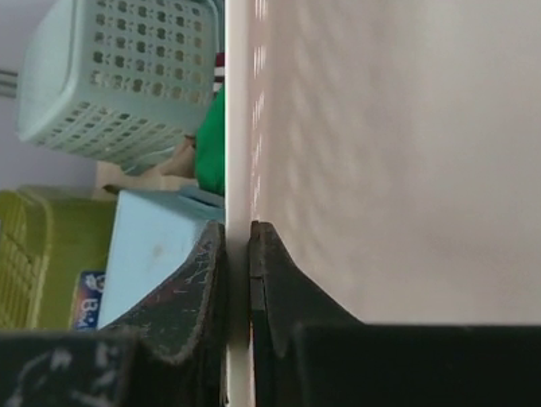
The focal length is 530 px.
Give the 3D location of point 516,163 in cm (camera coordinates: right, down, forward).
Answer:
(9.9, -1.6, 21.2)

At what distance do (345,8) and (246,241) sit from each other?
0.372ft

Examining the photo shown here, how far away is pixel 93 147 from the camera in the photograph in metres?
0.674

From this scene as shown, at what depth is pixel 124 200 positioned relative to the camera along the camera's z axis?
592mm

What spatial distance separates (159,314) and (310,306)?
0.024 m

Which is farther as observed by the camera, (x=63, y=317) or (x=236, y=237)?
(x=63, y=317)

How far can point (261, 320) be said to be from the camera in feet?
0.279

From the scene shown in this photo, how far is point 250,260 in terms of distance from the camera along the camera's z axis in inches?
4.48

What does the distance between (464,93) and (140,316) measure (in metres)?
0.167

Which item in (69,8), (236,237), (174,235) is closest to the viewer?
(236,237)

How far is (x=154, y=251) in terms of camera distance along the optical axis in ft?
1.716

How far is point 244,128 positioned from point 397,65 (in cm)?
9.4

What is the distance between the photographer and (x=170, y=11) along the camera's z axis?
1.943 feet

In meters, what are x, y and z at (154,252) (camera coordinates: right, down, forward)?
(-0.115, 0.048, 0.523)

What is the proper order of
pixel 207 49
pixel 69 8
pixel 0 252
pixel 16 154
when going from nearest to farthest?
pixel 69 8 < pixel 207 49 < pixel 0 252 < pixel 16 154

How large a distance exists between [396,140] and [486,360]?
0.181 metres

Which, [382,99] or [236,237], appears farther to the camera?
[382,99]

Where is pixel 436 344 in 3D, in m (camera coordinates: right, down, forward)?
(0.011, 0.009, 0.035)

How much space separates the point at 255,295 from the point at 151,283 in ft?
1.465

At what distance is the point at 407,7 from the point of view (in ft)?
0.647

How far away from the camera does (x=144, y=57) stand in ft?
1.857

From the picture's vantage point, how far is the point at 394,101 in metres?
0.204

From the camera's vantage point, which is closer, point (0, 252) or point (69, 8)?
point (69, 8)
